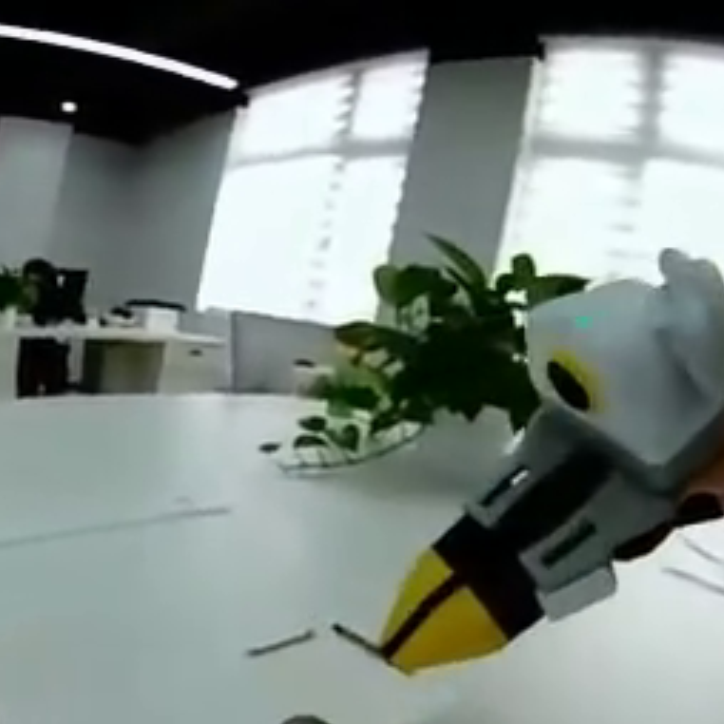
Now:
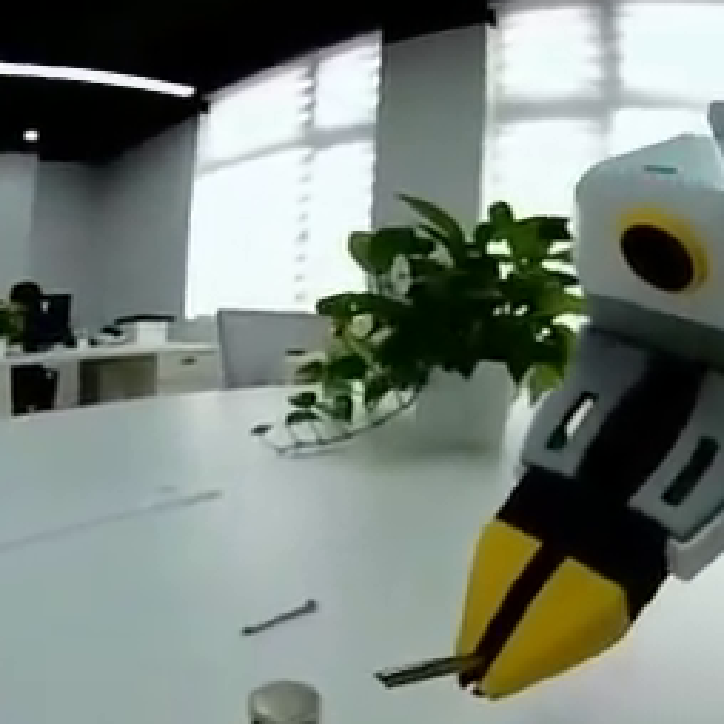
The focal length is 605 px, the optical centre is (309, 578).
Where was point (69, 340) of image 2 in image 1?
[80, 317]
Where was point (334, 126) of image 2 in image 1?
[370, 138]
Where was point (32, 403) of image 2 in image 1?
[42, 382]
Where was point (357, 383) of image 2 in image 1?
[365, 413]
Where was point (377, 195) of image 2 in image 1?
[403, 212]
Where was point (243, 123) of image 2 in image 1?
[280, 123]
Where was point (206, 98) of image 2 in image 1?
[247, 92]
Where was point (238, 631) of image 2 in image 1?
[242, 651]
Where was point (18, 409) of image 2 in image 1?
[25, 385]
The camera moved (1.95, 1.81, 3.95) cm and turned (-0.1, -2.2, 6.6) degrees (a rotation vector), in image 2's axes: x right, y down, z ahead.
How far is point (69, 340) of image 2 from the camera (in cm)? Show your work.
In image 1: (80, 317)
Lens distortion: too large to triangulate
Depth by eye ≈ 342.6 cm
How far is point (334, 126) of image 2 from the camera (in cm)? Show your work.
In image 1: (370, 138)
Lens distortion: too large to triangulate
Depth by eye ≈ 292.3 cm
